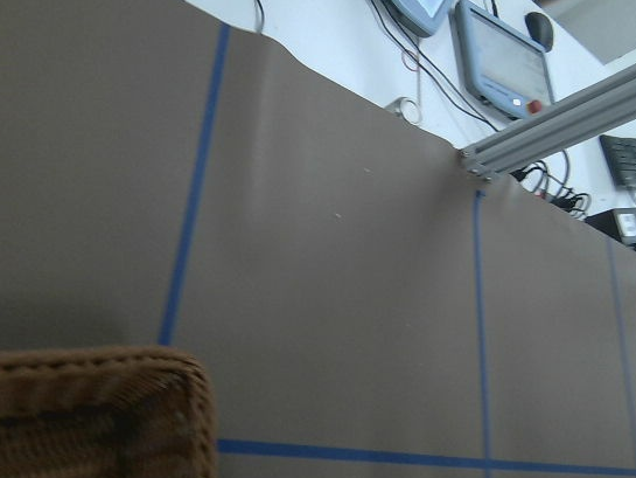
(1) I'm trying to tell which is farther from the camera, the spot at (194, 98) or the spot at (567, 113).
Solution: the spot at (567, 113)
(2) please estimate depth for the spot at (510, 35)
Roughly is fine.
Solution: approximately 1046 millimetres
(3) Does the camera see the spot at (609, 341) from a shorter distance than the spot at (353, 160)? Reply YES or NO.
Solution: NO
(4) Report the depth value at the spot at (342, 360). Roughly is fine.
Solution: approximately 560 millimetres
(5) What's the distance between the spot at (194, 98) and the spot at (273, 89)? Roughly is fine.
Solution: approximately 104 millimetres
(6) What's the distance to the spot at (273, 89) from the camera position? Roughly is fine.
Solution: approximately 568 millimetres
